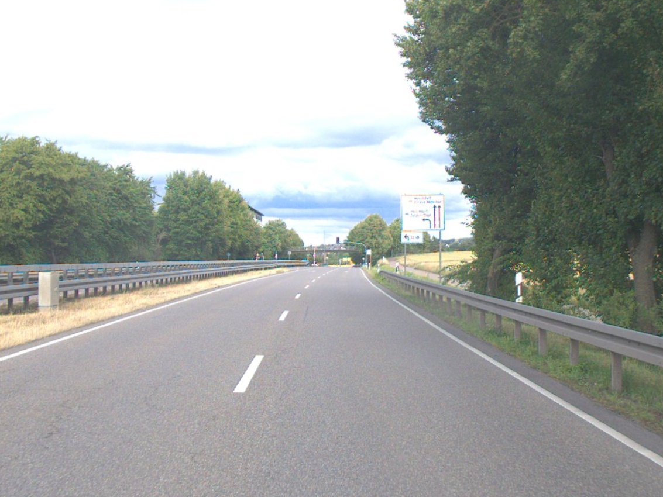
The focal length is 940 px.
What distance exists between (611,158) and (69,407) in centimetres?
1329

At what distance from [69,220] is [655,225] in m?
55.5

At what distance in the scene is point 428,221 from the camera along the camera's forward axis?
54.1 meters

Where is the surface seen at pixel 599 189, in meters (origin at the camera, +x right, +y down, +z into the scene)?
(5.70, -1.20, 20.07)

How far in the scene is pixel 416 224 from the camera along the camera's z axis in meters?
54.1

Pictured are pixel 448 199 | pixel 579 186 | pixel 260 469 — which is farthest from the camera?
pixel 448 199

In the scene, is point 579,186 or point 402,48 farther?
point 402,48

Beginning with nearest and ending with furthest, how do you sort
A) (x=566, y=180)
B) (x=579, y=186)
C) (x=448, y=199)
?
(x=579, y=186) → (x=566, y=180) → (x=448, y=199)

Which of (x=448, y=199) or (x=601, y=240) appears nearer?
(x=601, y=240)

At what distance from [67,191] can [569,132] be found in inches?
2086

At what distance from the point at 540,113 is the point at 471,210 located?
61.2 feet

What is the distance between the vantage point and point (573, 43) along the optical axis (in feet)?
54.9

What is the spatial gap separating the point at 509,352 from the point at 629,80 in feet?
19.3

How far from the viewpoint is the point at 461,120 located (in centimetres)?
3035

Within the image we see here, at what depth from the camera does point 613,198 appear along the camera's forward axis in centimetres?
1899

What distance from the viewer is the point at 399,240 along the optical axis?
54.2 m

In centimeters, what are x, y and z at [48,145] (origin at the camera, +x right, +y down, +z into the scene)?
(-2001, -692, 6700)

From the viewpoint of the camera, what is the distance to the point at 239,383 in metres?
11.6

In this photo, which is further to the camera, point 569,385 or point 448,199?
point 448,199

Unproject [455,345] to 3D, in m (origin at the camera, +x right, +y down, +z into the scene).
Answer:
(2.18, 1.62, 16.56)

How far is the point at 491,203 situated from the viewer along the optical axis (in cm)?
3610

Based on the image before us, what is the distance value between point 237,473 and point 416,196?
48.0 meters

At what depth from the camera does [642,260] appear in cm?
1869
